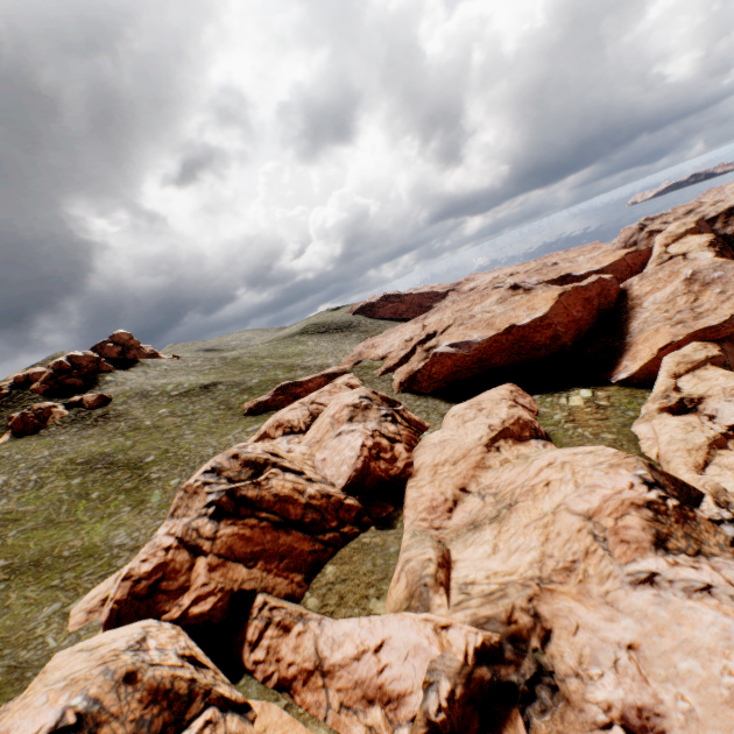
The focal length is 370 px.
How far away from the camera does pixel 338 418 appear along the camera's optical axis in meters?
38.7

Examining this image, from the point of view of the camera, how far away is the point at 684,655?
14.7m

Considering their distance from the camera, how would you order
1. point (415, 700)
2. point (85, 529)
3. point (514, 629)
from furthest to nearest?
point (85, 529) → point (514, 629) → point (415, 700)

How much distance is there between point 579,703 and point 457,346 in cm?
3962

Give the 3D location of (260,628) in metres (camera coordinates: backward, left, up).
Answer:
(-21.07, 6.04, -14.80)

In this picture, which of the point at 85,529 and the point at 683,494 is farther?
the point at 85,529

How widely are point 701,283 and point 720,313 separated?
9266mm

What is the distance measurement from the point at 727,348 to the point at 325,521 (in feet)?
145

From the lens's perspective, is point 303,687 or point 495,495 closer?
point 303,687

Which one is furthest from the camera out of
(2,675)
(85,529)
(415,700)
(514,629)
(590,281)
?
(590,281)

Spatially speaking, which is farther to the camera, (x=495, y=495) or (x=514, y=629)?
(x=495, y=495)

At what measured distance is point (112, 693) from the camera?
48.8 ft

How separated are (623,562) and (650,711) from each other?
550cm

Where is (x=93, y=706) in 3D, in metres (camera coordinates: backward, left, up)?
(-14.25, 10.47, -13.01)

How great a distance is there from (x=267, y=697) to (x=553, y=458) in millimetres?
21320

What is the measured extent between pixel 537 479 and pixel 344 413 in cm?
1958

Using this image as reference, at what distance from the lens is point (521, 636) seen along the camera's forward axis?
1768cm

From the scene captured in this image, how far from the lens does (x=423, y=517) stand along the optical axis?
2804 centimetres

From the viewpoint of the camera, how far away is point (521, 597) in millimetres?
18962

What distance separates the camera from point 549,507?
893 inches

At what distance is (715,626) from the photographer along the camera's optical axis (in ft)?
47.5

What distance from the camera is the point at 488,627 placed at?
18.1m

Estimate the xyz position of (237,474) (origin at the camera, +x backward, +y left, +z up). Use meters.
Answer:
(-29.43, 10.29, -8.55)
